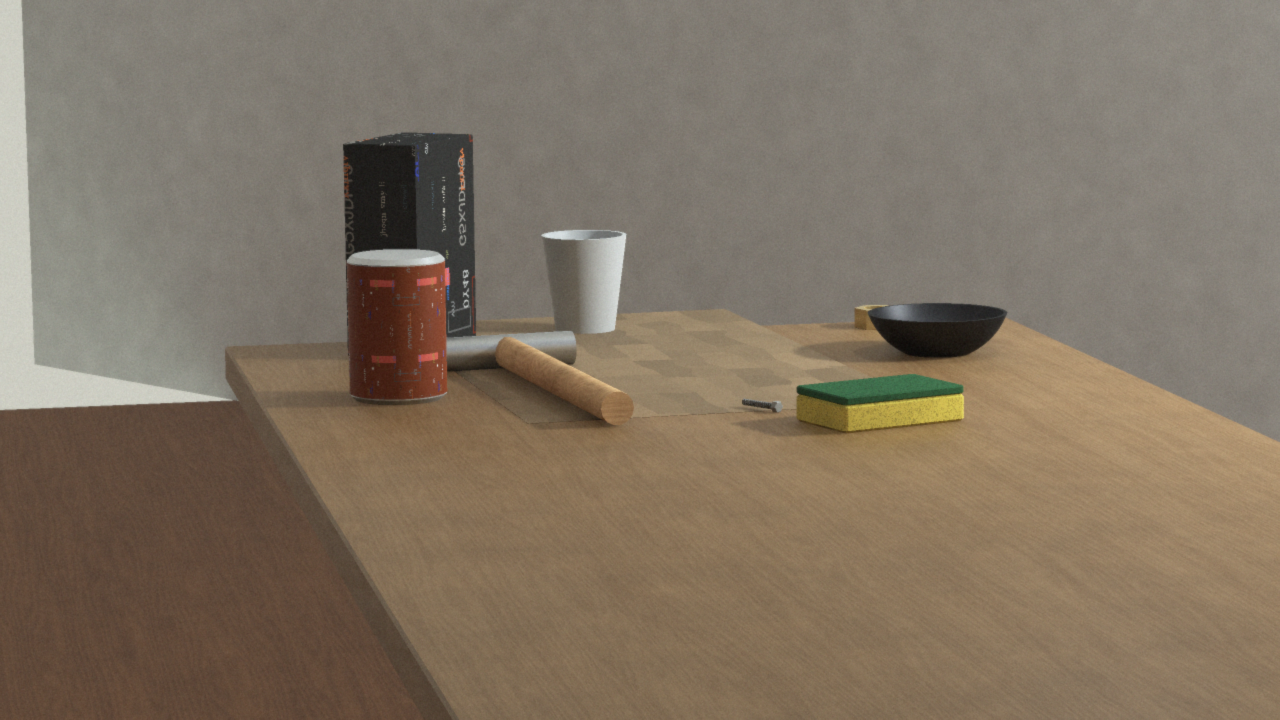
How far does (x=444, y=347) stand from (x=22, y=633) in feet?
8.78

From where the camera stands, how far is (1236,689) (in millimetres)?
1857

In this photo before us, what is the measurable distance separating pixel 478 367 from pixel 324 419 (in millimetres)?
247

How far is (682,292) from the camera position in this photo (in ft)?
21.04

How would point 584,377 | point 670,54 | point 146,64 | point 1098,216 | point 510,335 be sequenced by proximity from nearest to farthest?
1. point 584,377
2. point 510,335
3. point 1098,216
4. point 670,54
5. point 146,64

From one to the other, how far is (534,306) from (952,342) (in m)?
3.78

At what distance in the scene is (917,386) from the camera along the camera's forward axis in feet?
8.73

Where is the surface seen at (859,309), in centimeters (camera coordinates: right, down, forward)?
(18.7, -4.3, 313.8)

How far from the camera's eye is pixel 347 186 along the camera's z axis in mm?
2990

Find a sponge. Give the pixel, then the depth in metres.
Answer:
(879, 403), 2.630 metres

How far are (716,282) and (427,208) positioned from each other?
3.38 m

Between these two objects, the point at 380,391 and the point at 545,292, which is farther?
the point at 545,292

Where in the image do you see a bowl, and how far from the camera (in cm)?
[937,327], 293.9 cm

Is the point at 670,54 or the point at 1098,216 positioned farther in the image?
the point at 670,54

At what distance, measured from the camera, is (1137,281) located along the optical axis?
566.9 centimetres

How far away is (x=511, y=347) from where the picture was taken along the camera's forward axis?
289.4cm

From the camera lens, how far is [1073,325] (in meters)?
5.77

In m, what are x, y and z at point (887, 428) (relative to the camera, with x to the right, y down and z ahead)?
(0.177, 0.049, 2.637)

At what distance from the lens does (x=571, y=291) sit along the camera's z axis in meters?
3.12
